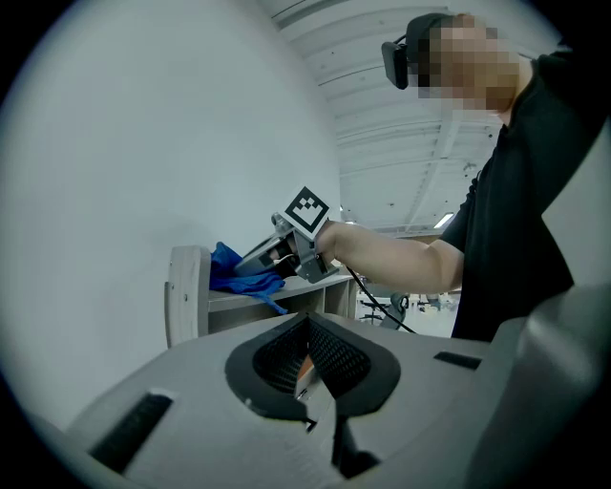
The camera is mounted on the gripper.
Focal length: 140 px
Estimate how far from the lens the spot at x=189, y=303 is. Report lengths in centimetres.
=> ~12.0 centimetres
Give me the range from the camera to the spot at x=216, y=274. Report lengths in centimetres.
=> ~19.9 centimetres
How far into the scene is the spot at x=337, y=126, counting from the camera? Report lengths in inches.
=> ~56.7 inches
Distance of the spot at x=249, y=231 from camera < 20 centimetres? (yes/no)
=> No
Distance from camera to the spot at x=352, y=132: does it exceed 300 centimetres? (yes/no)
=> No
